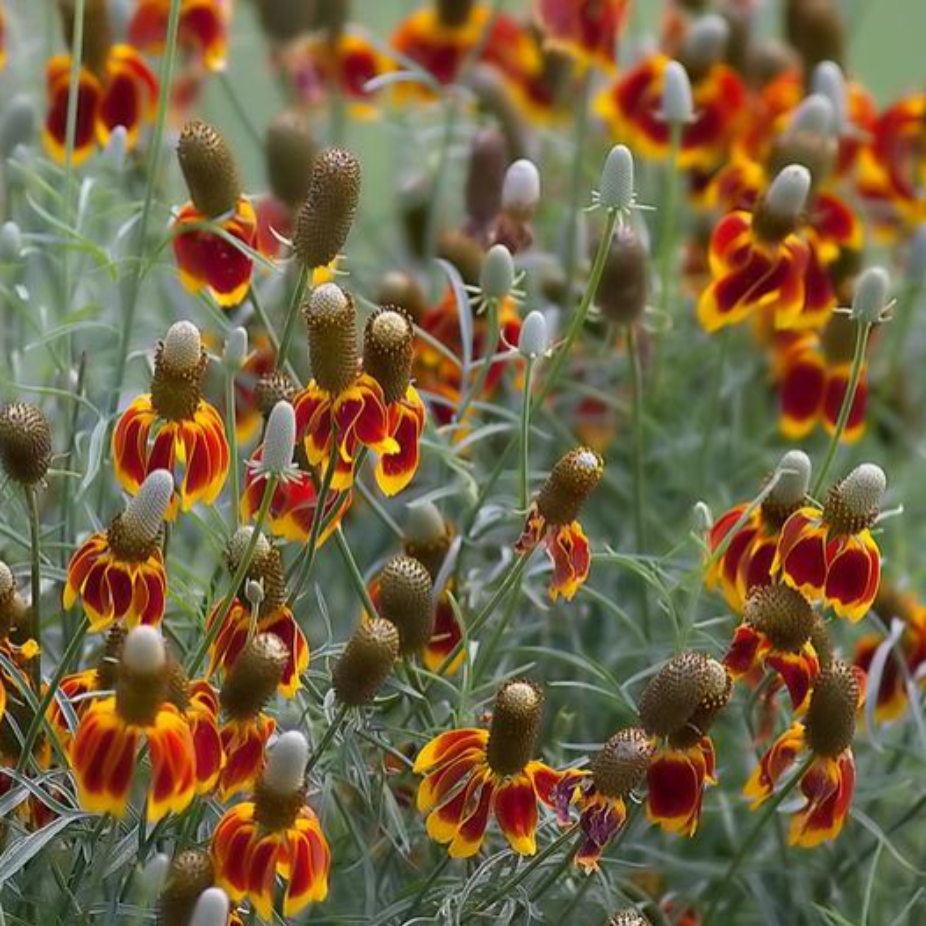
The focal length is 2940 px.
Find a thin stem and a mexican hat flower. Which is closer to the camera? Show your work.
Thin stem: pixel (846, 405), depth ≈ 78.8 cm
Mexican hat flower: pixel (129, 731), depth ≈ 67.5 cm
Compare the depths: 67.5 < 78.8
Closer: mexican hat flower
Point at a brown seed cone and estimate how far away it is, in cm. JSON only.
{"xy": [327, 208], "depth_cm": 75.8}
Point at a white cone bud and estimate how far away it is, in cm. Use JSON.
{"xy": [150, 506], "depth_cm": 71.2}
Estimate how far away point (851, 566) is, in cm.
76.7
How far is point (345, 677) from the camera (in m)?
0.717
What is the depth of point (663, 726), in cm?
72.7
